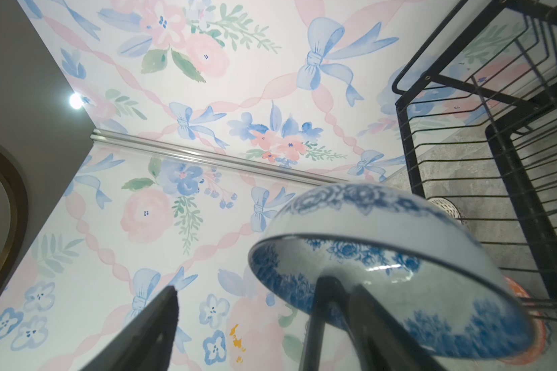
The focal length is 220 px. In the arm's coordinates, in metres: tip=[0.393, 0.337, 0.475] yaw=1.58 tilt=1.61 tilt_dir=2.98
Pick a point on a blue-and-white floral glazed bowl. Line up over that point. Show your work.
Blue-and-white floral glazed bowl: pixel (366, 234)
Where the gripper would land: (485, 342)
Gap right in the image ≈ 0.040 m, ignoring height (the point only appears left of the landing spot because of the viewpoint)
Gap up in the image ≈ -0.004 m
Image right, in the arm's axes = (cos(yaw), sin(yaw)) = (cos(1.58), sin(1.58)) = (-0.009, 1.000)
Image up, in the arm's axes = (-sin(yaw), cos(yaw)) = (-1.000, -0.009)
Move = gap right × image right + gap up × image up = 0.040 × (-0.009, 1.000) + (-0.004) × (-1.000, -0.009) = (0.004, 0.040) m
Target = tip + move = (0.393, 0.337) + (0.004, 0.040) = (0.397, 0.377) m
Length of the move = √(0.004² + 0.040²) = 0.040 m
Lined up before moving (within 0.02 m)? 0.040 ≥ 0.02, so no
